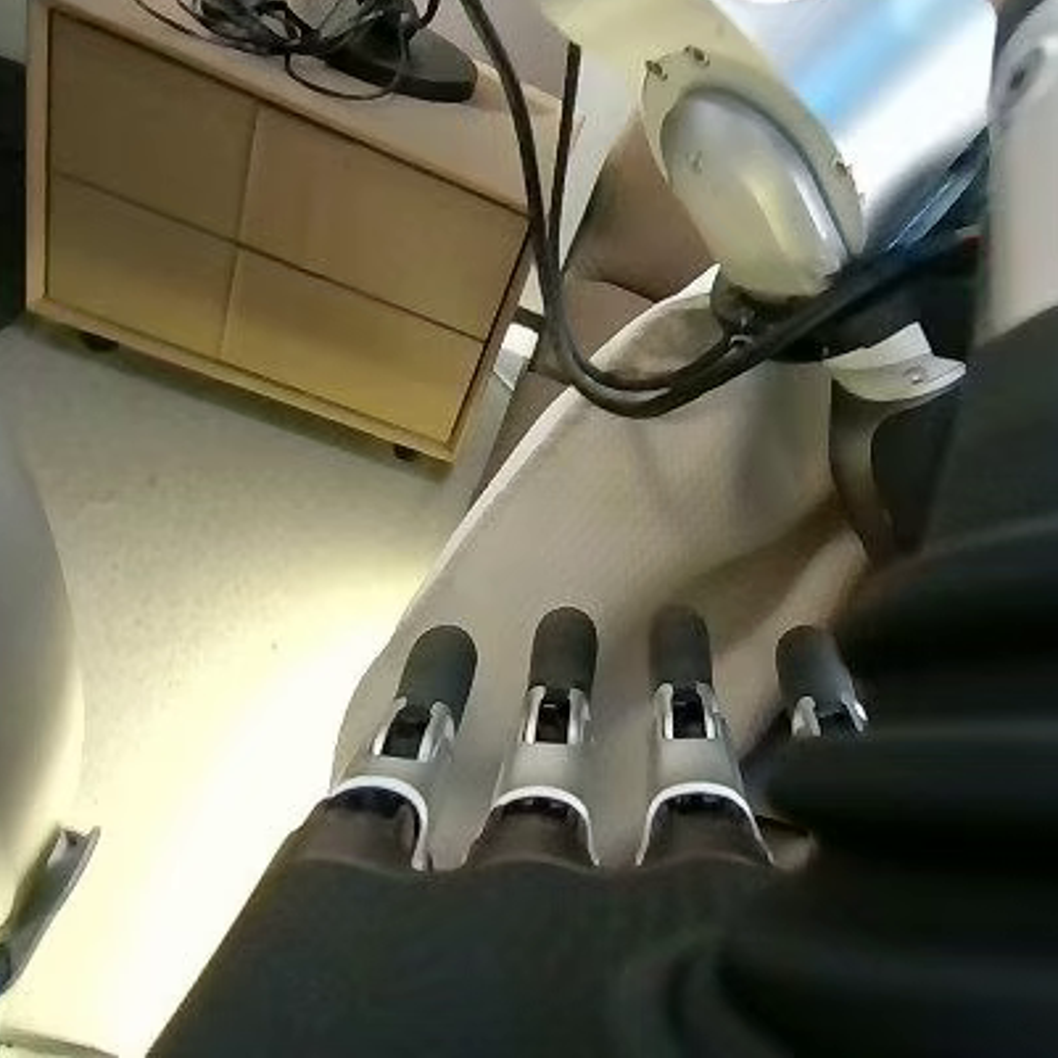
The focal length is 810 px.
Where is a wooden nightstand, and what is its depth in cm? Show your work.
Location: (317, 251)
Opposite edges: (30, 148), (520, 279)
Apparent size = √((520 - 30)² + (279 - 148)²) = 507 px
True size ≈ 42.5 cm
Distance from the camera = focal length · true size / apparent size = 810 · 42.5 / 507 = 67.9 cm
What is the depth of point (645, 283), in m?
0.94
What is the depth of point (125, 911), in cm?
48.6
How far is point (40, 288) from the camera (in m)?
0.75
